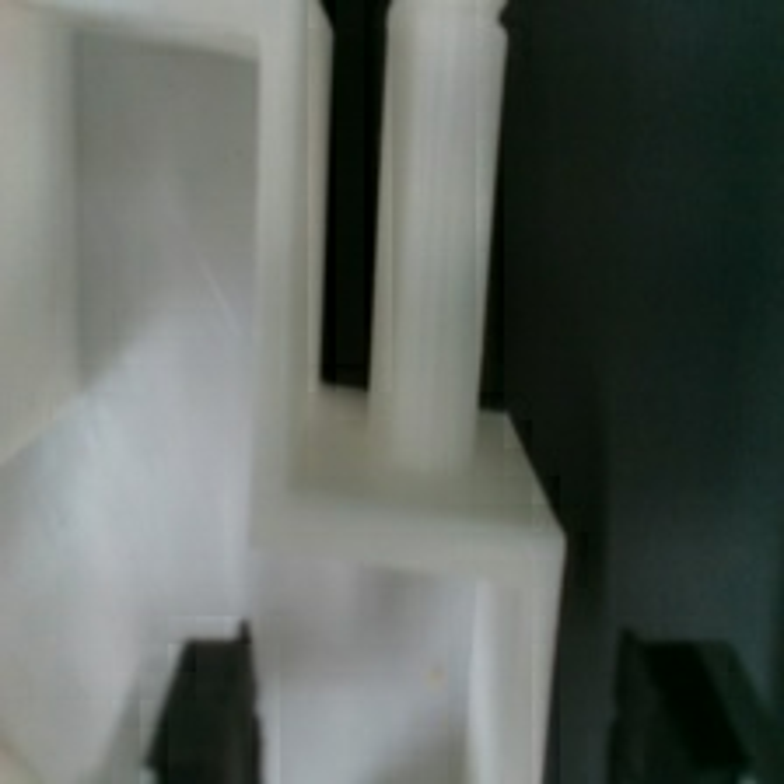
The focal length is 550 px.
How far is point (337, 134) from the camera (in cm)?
8.4
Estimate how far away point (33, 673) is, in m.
0.091
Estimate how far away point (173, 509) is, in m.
0.088
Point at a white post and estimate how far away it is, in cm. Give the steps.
Pixel: (439, 215)
Edges: (381, 232), (489, 237)
Size in pixels = sqrt((489 - 381)^2 + (237 - 232)^2) = 108 px
Real size ≈ 1.4 cm
Distance from the camera = focal length * real size / size in pixels = 550 * 1.4 / 108 = 7.1 cm
